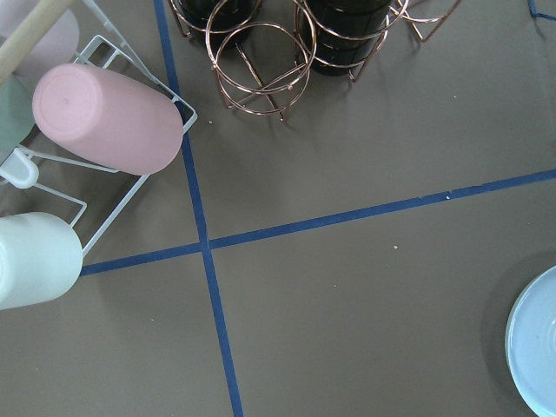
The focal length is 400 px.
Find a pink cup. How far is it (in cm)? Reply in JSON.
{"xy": [99, 113], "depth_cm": 26.4}
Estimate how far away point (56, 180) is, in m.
0.418
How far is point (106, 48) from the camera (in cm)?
42.4
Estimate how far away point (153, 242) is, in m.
0.419
